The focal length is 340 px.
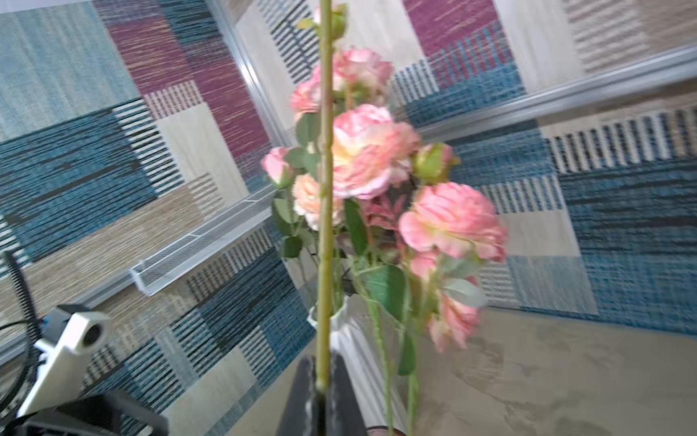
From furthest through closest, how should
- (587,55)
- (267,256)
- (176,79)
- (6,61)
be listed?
(267,256) > (176,79) > (6,61) > (587,55)

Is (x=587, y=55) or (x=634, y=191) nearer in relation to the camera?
(x=587, y=55)

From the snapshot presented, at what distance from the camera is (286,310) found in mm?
985

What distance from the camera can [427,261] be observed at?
0.273 meters

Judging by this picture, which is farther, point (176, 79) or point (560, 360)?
point (176, 79)

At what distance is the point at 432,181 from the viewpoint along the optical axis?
261mm

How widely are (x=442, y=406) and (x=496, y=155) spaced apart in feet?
1.357

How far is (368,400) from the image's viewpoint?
0.549m

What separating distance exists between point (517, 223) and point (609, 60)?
0.965ft

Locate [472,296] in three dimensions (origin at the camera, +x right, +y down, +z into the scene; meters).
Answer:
(0.086, 0.051, 0.255)

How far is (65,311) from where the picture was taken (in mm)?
308

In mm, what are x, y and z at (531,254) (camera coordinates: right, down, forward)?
(342, 61, 684)

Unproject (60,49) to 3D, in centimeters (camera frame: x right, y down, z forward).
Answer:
(-60.6, -32.9, 63.7)

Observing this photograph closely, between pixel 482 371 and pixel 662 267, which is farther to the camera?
pixel 482 371

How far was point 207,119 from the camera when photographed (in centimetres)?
84.7

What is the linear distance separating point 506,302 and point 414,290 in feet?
1.897

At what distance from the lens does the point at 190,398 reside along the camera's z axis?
0.806 meters

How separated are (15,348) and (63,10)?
63.4cm

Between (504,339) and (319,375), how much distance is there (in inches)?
27.21

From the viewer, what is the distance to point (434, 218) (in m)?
0.244

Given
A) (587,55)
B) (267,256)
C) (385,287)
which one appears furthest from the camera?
(267,256)

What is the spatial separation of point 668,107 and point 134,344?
990 mm

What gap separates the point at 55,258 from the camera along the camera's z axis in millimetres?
638
